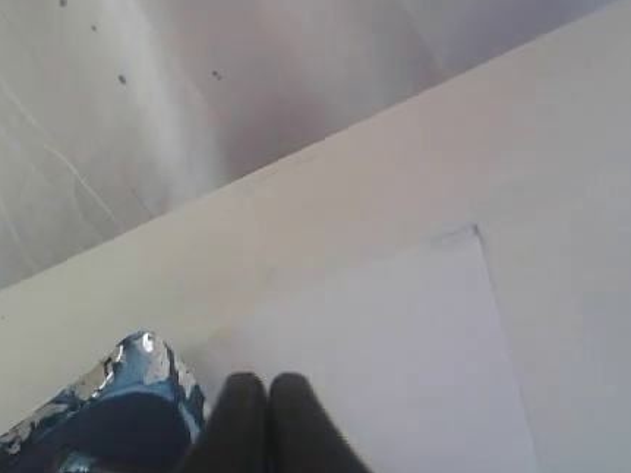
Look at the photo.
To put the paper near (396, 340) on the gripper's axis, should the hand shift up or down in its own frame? down
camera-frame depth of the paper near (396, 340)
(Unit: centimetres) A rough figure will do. 43 centimetres
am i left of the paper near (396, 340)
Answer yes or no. yes
